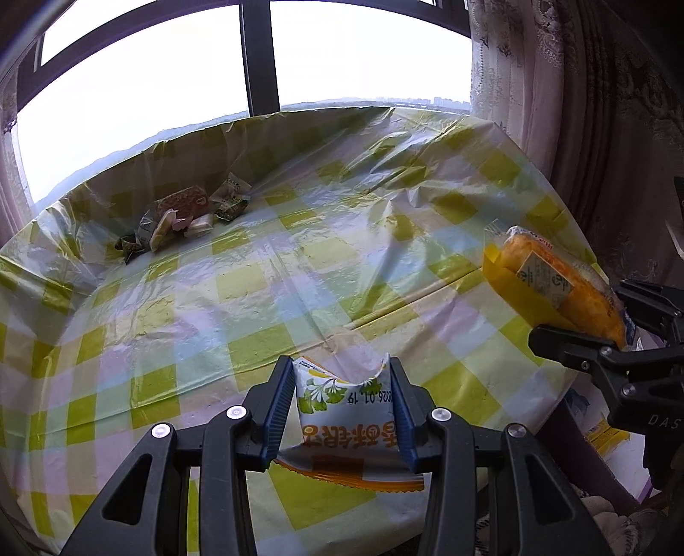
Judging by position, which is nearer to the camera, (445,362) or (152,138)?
(445,362)

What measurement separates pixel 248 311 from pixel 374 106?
21.98 inches

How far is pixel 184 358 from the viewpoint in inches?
8.28

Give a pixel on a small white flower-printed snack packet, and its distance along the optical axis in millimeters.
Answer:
(344, 411), 87 millimeters

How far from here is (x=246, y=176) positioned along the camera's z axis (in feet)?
1.563

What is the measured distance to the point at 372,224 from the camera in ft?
1.185

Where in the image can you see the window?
(149,86)

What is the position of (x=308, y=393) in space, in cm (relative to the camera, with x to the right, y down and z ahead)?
(-1.1, 3.8, 9.6)

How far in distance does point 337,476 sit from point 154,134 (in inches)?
29.98

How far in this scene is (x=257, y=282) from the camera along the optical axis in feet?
0.930

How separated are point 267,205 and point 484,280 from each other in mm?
370

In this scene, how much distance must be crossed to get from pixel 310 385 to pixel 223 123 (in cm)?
55.4

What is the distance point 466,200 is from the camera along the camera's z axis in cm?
36.4

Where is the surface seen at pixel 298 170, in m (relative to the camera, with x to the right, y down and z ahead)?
(-0.079, -0.253, 0.489)

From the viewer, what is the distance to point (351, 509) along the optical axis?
0.398ft

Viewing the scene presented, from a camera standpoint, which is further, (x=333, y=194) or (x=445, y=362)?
(x=333, y=194)

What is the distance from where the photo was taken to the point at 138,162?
0.367 metres

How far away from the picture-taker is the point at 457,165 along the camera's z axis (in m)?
0.374

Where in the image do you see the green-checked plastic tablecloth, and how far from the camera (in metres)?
(299,265), 0.301 metres

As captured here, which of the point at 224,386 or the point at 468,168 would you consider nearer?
the point at 224,386
